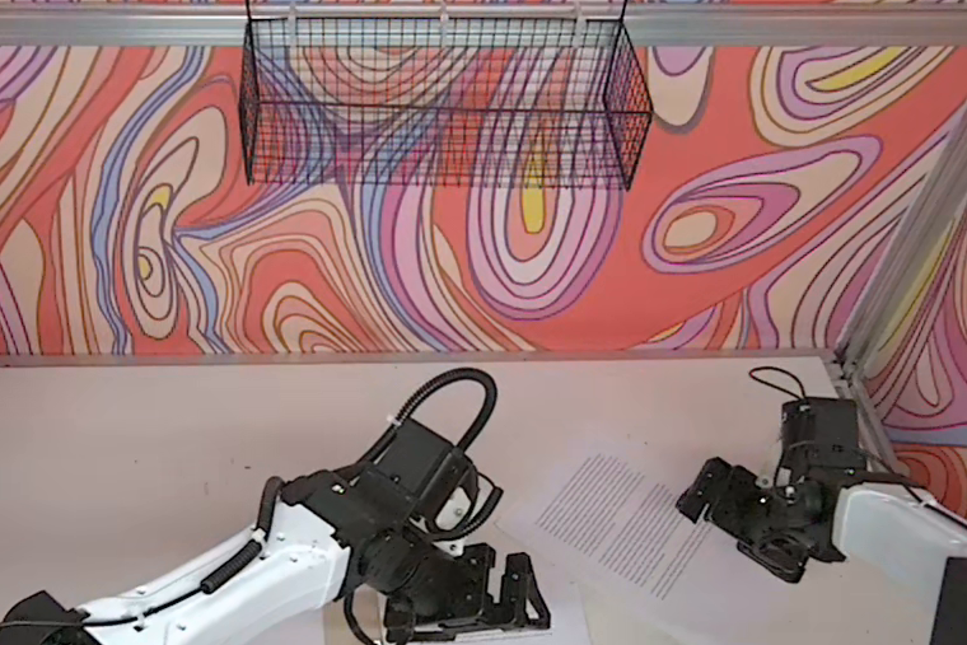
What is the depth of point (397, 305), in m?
1.223
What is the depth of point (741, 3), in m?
0.936
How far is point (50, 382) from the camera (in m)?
1.246
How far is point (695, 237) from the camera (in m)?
1.151
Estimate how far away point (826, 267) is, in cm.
119.5
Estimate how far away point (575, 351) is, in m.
1.265
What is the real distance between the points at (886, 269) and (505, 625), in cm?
80.3
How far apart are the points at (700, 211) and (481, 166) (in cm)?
27.5
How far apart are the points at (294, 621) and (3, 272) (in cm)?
77.2
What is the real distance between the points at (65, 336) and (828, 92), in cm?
96.3
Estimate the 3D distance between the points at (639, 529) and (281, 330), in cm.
52.4
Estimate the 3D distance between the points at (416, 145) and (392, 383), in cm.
31.3
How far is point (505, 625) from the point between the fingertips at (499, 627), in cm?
10.0
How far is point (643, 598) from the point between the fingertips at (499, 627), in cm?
25.3
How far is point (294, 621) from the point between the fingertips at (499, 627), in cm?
29.8
